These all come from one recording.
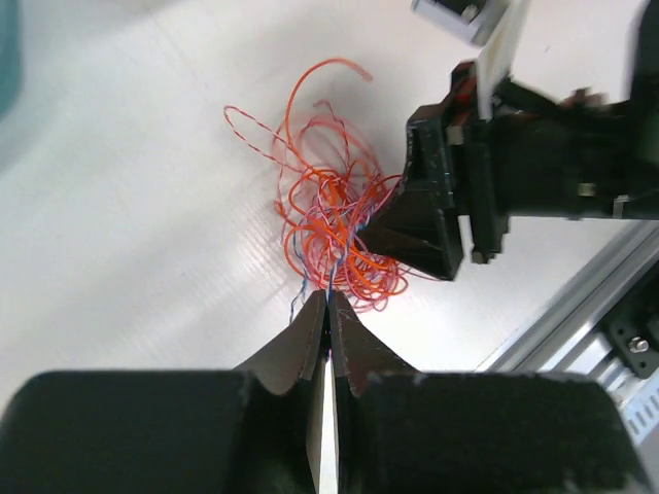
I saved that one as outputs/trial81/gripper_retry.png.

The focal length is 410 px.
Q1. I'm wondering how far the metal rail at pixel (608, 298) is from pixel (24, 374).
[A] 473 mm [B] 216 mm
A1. A

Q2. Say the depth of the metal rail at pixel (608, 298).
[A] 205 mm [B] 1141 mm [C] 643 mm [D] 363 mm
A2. D

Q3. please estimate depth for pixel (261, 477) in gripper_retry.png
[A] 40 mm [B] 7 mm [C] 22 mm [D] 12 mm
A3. A

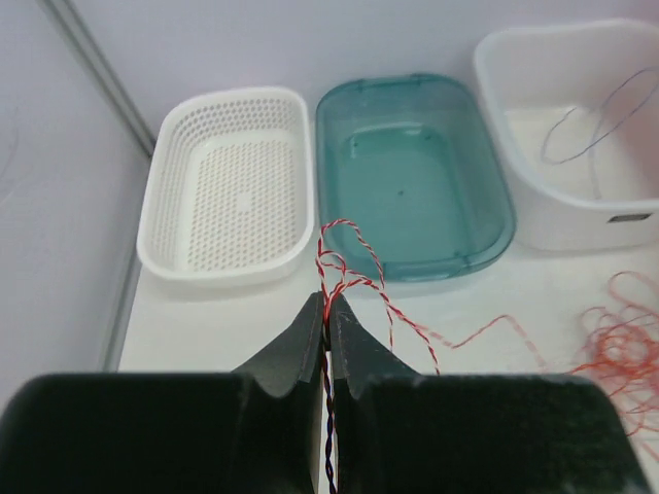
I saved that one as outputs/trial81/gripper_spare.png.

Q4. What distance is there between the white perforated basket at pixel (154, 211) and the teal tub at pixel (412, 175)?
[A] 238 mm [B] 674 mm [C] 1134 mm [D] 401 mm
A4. D

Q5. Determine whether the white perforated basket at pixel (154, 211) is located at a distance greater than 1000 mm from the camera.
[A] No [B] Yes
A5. A

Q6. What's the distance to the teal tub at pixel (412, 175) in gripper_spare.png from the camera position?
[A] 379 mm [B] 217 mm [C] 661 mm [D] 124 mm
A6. C

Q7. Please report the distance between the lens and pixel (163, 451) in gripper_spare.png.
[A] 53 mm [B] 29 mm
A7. B

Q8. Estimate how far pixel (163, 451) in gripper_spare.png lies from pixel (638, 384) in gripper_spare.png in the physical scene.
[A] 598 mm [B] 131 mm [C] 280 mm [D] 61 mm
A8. A

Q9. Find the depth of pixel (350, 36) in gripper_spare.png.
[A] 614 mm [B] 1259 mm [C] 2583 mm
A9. A

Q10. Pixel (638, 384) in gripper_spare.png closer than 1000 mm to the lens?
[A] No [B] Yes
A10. B

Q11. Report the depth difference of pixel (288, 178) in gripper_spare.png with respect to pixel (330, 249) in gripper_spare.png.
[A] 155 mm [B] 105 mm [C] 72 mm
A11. A

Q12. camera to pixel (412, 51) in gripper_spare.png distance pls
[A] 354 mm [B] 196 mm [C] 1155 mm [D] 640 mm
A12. D

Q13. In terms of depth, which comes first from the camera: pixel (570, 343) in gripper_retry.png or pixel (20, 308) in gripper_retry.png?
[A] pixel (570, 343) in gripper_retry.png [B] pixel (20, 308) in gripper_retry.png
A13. B

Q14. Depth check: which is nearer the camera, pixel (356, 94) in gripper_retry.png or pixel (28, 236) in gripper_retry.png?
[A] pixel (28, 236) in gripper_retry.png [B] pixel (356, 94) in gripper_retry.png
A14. A

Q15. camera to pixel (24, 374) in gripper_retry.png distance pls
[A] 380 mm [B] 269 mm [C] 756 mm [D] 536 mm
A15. B

